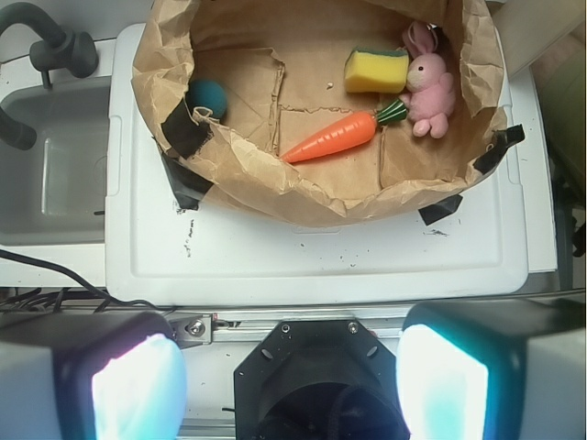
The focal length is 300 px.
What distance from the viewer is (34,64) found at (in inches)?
11.73

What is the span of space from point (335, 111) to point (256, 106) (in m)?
0.080

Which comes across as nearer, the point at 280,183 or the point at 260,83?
the point at 280,183

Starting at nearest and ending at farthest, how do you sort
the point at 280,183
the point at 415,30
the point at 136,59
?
the point at 280,183 → the point at 136,59 → the point at 415,30

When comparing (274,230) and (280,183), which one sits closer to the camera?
(280,183)

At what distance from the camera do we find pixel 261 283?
0.290m

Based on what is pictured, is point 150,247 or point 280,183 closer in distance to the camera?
point 280,183

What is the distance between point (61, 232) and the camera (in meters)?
0.309

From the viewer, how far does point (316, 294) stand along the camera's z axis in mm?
287

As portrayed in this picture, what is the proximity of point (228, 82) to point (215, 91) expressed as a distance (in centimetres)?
3.3

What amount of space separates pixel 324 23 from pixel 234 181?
220 mm

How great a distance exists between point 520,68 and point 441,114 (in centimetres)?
10.3

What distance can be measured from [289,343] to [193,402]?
116mm

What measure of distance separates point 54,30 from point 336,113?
0.298 meters

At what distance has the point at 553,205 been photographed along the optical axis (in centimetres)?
29.6

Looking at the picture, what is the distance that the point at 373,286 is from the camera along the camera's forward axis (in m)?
0.286

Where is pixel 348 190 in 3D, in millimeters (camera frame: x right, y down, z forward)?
(68, -33, 297)

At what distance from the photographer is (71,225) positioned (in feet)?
1.015

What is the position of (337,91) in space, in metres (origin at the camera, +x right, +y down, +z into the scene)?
(0.059, -0.136, 0.305)

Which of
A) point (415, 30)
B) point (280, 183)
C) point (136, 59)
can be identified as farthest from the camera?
point (415, 30)

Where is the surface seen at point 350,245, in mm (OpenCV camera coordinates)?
(70, 20, 293)

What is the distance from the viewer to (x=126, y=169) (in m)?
0.303

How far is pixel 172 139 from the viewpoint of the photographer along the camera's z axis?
0.613 feet
